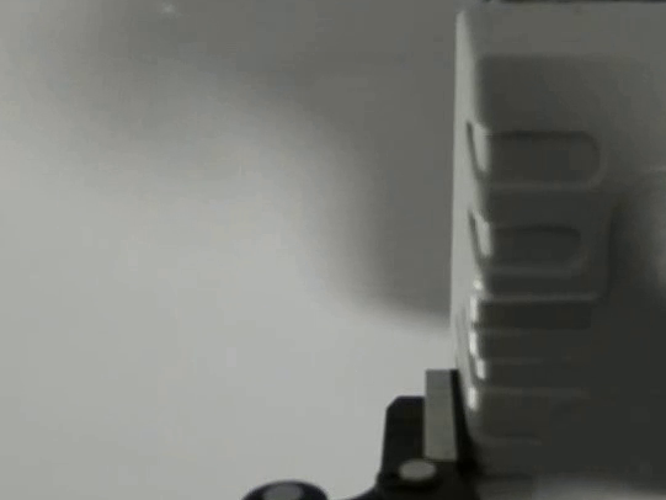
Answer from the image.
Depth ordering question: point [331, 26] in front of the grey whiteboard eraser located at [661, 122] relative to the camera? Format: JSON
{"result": false}
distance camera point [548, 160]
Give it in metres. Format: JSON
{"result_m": 0.124}
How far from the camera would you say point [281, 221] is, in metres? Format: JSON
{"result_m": 0.326}
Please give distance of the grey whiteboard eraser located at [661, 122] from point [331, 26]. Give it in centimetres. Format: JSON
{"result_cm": 20.1}
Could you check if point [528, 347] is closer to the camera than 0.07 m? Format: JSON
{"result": false}
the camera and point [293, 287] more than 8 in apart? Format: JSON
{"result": true}
